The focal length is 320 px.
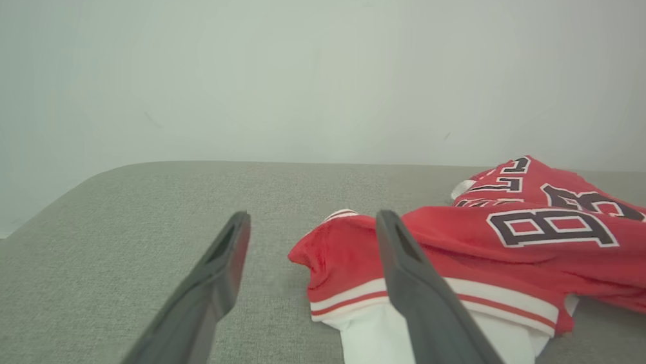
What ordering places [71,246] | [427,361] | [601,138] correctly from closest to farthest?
[427,361] < [71,246] < [601,138]

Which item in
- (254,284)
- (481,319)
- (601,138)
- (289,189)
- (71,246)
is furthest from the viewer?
(601,138)

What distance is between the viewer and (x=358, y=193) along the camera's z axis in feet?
1.207

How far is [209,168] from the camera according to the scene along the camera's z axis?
0.437 m

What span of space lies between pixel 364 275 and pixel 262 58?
47.3cm

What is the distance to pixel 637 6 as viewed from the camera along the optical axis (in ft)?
1.842

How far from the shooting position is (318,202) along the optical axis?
0.347 meters

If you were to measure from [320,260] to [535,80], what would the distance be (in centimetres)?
60.4

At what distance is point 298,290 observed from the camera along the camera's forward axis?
0.232m

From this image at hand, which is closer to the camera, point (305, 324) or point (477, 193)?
point (305, 324)

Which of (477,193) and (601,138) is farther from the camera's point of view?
(601,138)

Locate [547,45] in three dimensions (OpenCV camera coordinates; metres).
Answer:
(0.398, -0.243, 0.580)

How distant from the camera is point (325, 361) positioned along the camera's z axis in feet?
0.613

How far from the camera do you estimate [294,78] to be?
1.905 ft

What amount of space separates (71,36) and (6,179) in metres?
0.364

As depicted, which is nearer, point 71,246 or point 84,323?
point 84,323

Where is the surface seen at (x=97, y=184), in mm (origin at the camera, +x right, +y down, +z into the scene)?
(-304, 3, 401)

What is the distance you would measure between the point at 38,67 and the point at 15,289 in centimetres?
51.0

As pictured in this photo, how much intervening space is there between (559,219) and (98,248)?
1.242 ft

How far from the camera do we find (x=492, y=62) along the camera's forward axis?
587 mm

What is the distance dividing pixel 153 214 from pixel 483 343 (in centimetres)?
34.0

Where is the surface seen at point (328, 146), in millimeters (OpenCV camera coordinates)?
(10, -69, 634)

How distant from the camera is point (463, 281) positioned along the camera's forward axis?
197 millimetres
